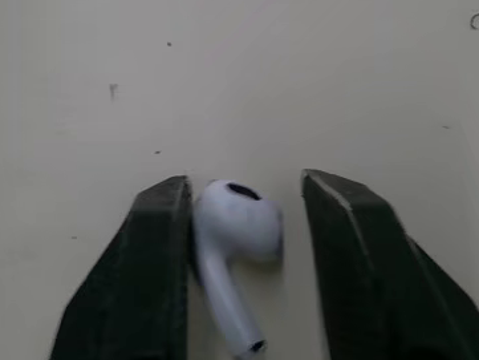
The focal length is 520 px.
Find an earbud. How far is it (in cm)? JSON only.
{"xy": [235, 222], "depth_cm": 9.1}
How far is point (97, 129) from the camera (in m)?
0.107
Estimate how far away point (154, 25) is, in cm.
11.1
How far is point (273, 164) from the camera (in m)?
0.104
